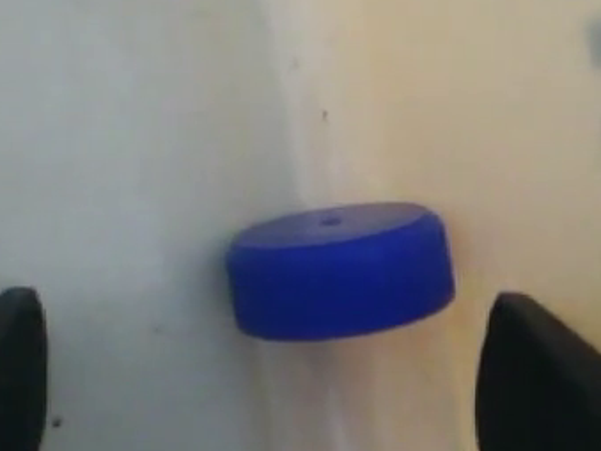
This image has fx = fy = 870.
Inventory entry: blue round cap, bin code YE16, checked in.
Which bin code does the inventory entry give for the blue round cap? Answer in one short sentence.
The bin code is YE16.
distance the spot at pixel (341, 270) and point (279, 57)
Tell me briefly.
Looks like 4.1 cm.
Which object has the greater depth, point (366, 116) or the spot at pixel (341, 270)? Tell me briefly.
Point (366, 116) is more distant.
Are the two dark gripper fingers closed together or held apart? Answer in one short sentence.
The gripper fingers are held apart.
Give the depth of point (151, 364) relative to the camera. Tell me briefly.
It's 13.2 cm away.
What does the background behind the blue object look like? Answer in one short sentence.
It is a pale, blurry surface that is greyish on the left and cream on the right, with a few small dark specks.
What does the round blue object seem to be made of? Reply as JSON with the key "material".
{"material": "plastic"}
